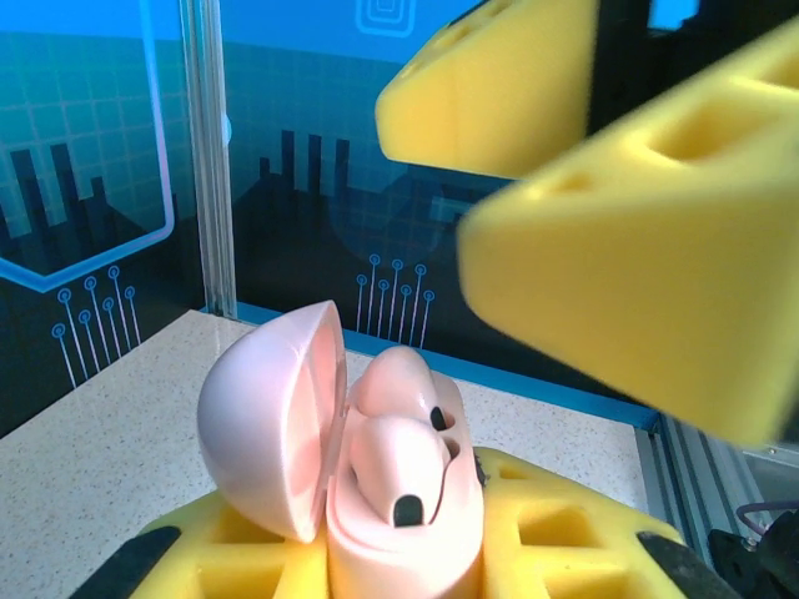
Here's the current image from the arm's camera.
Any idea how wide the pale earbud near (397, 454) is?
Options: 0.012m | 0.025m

0.012m

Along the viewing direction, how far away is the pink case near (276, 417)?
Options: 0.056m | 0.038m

0.056m

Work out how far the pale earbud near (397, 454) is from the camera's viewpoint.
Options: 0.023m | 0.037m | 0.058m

0.058m

